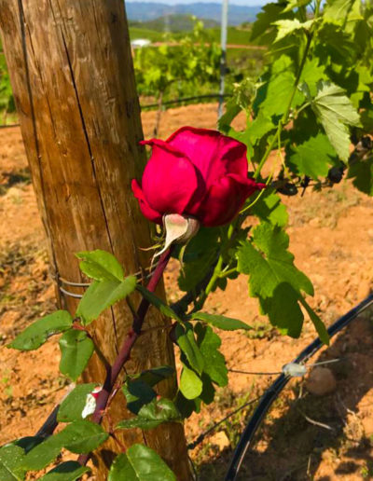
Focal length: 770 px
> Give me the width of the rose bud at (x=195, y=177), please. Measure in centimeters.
around 8.2 centimeters
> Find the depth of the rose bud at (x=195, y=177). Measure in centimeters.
around 47.3 centimeters
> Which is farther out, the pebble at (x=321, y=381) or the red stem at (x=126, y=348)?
the pebble
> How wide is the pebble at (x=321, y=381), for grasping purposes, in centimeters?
around 4.1 centimeters
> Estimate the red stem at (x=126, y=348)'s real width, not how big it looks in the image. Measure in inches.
around 0.3 inches
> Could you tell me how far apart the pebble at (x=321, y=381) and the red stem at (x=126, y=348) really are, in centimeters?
around 60.7 centimeters
